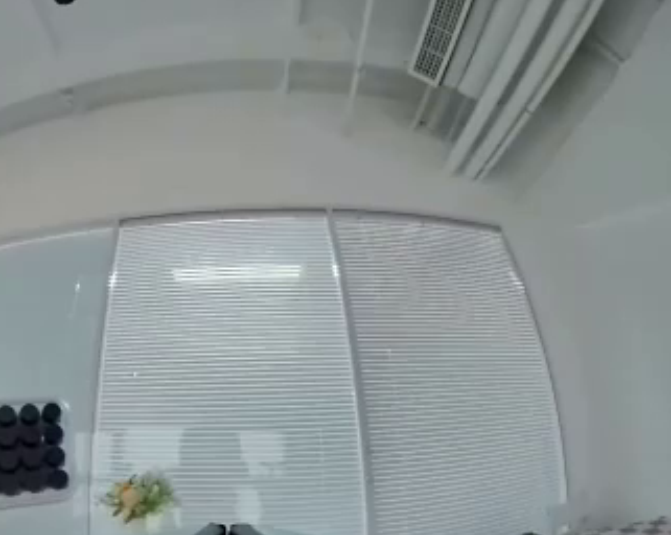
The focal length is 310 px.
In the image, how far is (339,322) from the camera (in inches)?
52.63

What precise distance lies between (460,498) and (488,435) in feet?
0.97

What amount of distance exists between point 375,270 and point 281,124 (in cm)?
109.2

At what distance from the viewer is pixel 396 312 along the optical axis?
1434 millimetres

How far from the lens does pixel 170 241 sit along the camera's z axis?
1349 millimetres

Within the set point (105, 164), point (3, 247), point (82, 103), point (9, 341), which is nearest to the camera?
point (9, 341)

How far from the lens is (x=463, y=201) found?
1.95m

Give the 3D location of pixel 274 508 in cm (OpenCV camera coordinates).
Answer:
(-16.8, 82.1, 87.0)

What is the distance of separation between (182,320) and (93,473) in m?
0.70

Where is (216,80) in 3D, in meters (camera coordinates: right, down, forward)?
(-0.701, -1.288, 2.003)

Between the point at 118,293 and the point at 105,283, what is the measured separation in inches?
3.45

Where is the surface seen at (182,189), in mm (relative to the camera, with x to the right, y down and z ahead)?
(-731, -427, 1506)

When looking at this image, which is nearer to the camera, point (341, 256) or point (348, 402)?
point (348, 402)

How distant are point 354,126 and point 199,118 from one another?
941mm

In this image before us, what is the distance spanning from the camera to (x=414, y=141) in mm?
2165

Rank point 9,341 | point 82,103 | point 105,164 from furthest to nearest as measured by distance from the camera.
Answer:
point 82,103
point 105,164
point 9,341

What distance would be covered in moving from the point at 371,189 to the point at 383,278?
546mm

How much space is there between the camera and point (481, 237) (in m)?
1.86

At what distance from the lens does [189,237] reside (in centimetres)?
138.5

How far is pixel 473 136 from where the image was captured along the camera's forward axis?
1.90 metres

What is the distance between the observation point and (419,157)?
2072 millimetres

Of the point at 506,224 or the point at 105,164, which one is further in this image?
the point at 506,224

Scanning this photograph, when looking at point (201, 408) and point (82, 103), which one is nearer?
point (201, 408)
